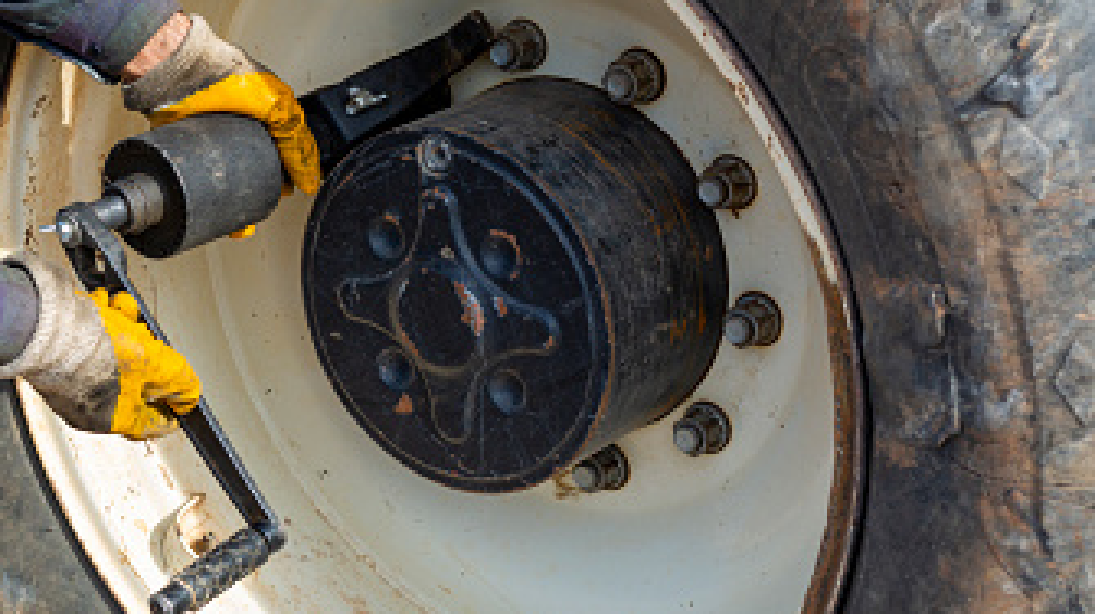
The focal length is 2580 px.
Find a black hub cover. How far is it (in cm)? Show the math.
Position in the image: (514, 282)
Opposite edges: (321, 360), (704, 207)
Span in the image = √((704 - 321)² + (360 - 207)²) = 412 px
Real span ≈ 30.5 cm
Depth = focal length × real span / span in the image = 2580 × 30.5 / 412 = 191.0 cm
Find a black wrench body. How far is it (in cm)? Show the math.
Position in the image: (194, 426)
Opposite edges: (86, 204), (236, 582)
Span in the image = √((236 - 86)² + (582 - 204)²) = 407 px
Real span ≈ 30.9 cm
Depth = focal length × real span / span in the image = 2580 × 30.9 / 407 = 195.9 cm
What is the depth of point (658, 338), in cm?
189.3
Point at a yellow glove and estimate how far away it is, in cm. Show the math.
Position in the image: (99, 360)
Opposite edges: (8, 262), (174, 422)
Span in the image = √((174 - 8)² + (422 - 262)²) = 231 px
Real span ≈ 17.5 cm
Depth = focal length × real span / span in the image = 2580 × 17.5 / 231 = 195.5 cm
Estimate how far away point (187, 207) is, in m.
1.97
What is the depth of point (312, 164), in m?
2.06
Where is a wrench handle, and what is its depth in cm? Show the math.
Position in the image: (210, 576)
Opposite edges: (151, 612), (266, 537)
Span in the image = √((266 - 151)² + (612 - 537)²) = 137 px
Real span ≈ 10.2 cm
Depth = focal length × real span / span in the image = 2580 × 10.2 / 137 = 192.1 cm
